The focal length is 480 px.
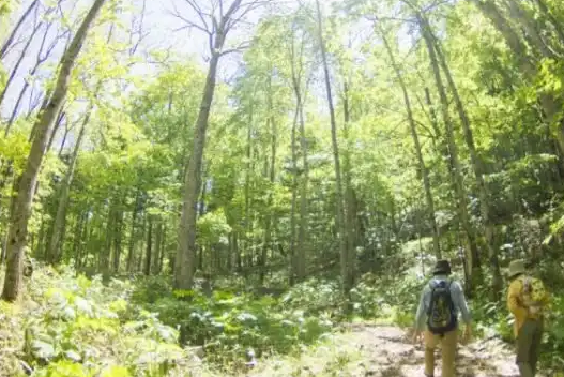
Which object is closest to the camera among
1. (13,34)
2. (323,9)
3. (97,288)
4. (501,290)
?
(97,288)

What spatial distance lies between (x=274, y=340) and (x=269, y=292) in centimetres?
1398

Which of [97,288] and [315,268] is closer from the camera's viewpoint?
[97,288]

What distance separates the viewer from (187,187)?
13.2 metres

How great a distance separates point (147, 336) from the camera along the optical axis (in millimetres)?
6597

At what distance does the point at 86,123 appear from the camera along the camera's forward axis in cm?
2055

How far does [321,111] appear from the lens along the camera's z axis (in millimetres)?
31322

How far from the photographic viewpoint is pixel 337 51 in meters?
19.9

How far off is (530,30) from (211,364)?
7.58m

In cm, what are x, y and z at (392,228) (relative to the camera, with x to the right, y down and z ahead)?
(672, 245, 2918)

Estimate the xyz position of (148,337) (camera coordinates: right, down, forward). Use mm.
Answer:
(-1842, 2058, 6616)

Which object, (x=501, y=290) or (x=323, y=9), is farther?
(x=323, y=9)

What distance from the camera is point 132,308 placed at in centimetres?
940

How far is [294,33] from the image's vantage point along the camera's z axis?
72.8 ft

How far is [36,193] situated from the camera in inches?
776

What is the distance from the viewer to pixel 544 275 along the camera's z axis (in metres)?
13.3

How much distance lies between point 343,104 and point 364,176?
7.14m

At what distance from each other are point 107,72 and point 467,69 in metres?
11.7

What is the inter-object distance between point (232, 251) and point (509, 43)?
78.3 ft

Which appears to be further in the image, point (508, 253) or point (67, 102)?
point (508, 253)

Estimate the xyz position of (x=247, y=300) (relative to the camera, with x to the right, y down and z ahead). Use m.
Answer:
(-0.82, 2.69, 11.52)

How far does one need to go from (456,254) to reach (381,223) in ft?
37.9

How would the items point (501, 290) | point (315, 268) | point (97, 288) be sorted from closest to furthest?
point (97, 288) → point (501, 290) → point (315, 268)
